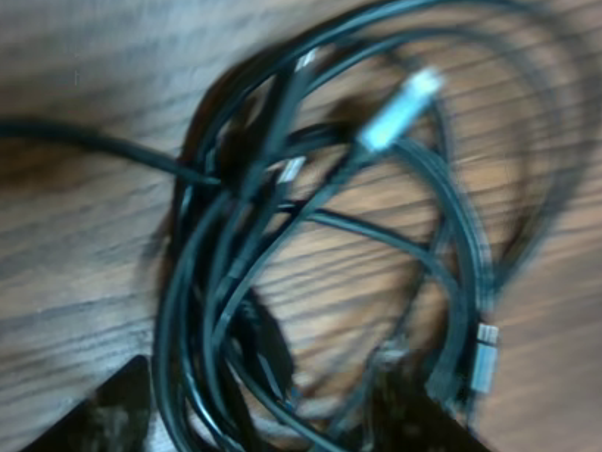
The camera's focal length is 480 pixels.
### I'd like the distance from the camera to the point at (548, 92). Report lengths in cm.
18.3 centimetres.

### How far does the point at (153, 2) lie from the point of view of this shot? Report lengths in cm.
12.2 centimetres.

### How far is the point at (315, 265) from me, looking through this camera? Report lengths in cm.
16.2 centimetres.

